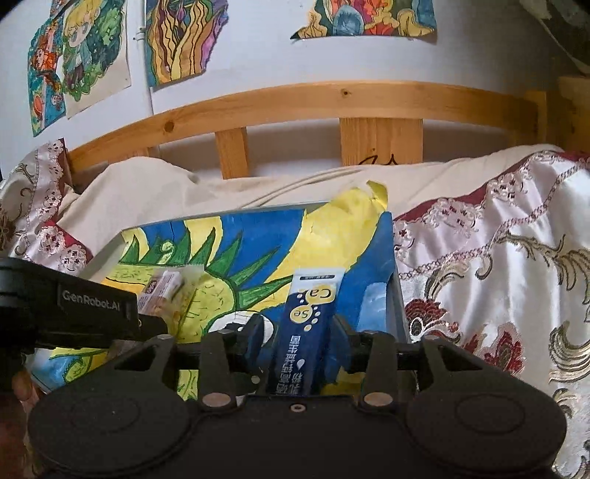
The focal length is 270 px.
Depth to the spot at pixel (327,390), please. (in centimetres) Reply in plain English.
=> Maybe 14.6 centimetres.
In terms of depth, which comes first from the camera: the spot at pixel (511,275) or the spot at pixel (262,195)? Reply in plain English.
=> The spot at pixel (511,275) is in front.
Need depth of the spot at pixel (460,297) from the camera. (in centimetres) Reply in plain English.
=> Around 17.9 centimetres.
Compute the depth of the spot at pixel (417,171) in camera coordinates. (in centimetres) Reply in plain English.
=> That's 30.1 centimetres.
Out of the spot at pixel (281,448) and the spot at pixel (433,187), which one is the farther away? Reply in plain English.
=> The spot at pixel (433,187).
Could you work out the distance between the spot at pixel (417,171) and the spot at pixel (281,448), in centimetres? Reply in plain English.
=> Roughly 32.8 centimetres.
